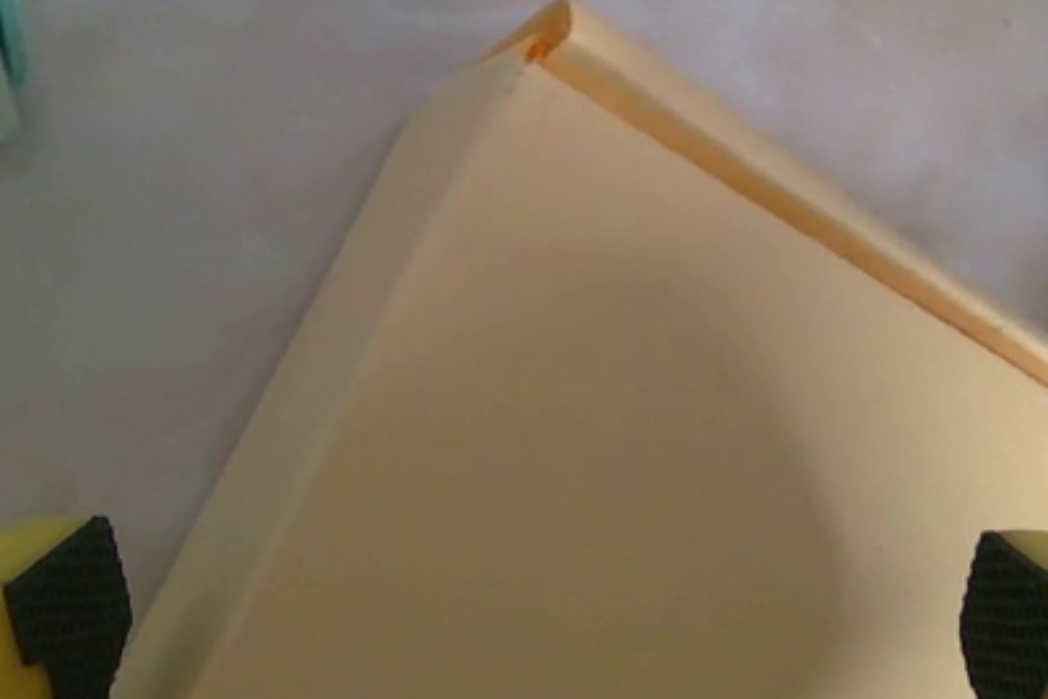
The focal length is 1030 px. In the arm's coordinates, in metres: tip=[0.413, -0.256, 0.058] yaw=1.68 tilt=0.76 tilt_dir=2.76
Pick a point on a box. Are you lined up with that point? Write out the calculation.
Box: pixel (633, 430)
Spot straight below the gripper: (539, 574)
Error right in the picture ~ 0.008 m
Error up in the picture ~ 0.013 m
Picture right, in the arm's axes = (cos(yaw), sin(yaw)) = (cos(1.68), sin(1.68)) = (-0.109, 0.994)
Picture up, in the arm's axes = (-sin(yaw), cos(yaw)) = (-0.994, -0.109)
Move = error right * picture right + error up * picture up = 0.008 * (-0.109, 0.994) + 0.013 * (-0.994, -0.109) = (-0.014, 0.007) m
New position = tip + move = (0.413, -0.256) + (-0.014, 0.007) = (0.399, -0.249) m
Length of the move = sqrt((-0.014)**2 + 0.007**2) = 0.016 m
Lined up (within 0.02 m)? 0.016 < 0.02, so yes
